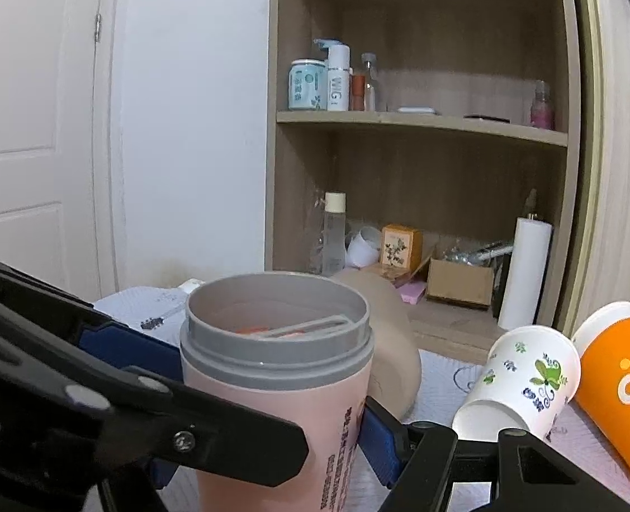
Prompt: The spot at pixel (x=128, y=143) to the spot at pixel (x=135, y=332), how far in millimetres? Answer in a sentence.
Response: The distance from the spot at pixel (x=128, y=143) to the spot at pixel (x=135, y=332) is 1371 mm.

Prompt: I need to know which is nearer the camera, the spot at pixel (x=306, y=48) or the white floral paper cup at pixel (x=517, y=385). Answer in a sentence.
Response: In the depth comparison of the spot at pixel (x=306, y=48) and the white floral paper cup at pixel (x=517, y=385), the closer one is the white floral paper cup at pixel (x=517, y=385).

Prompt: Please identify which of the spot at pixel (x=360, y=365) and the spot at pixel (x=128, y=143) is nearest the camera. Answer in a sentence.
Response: Weighing the spot at pixel (x=360, y=365) against the spot at pixel (x=128, y=143) for camera distance, the nearer is the spot at pixel (x=360, y=365).

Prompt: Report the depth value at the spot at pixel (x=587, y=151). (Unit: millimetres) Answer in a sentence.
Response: From where the picture was taken, the spot at pixel (x=587, y=151) is about 450 mm away.

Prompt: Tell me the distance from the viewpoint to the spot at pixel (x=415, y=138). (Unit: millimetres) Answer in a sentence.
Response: The scene depth at the spot at pixel (x=415, y=138) is 826 mm.

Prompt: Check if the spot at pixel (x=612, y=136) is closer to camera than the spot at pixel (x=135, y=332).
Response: No

